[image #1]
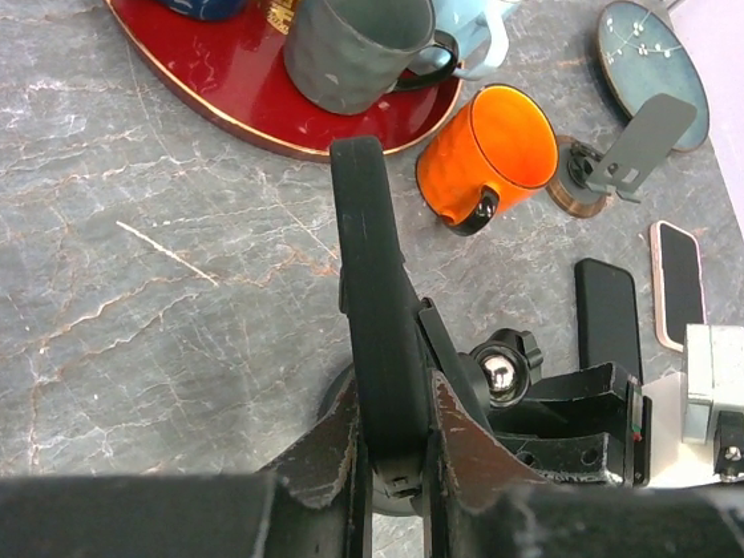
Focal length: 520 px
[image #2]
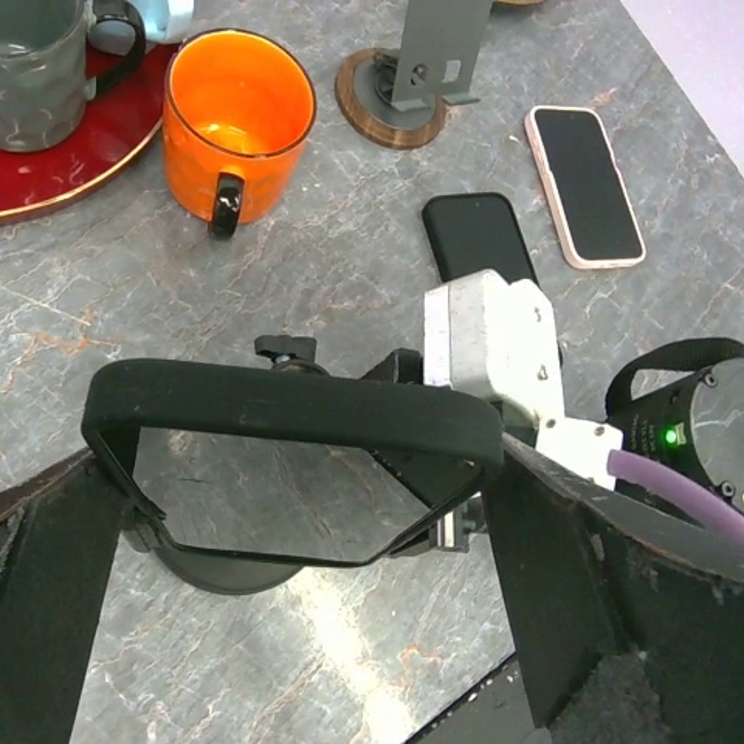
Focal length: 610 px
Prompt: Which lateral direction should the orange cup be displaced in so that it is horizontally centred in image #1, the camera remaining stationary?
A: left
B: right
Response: A

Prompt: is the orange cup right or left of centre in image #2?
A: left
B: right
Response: A

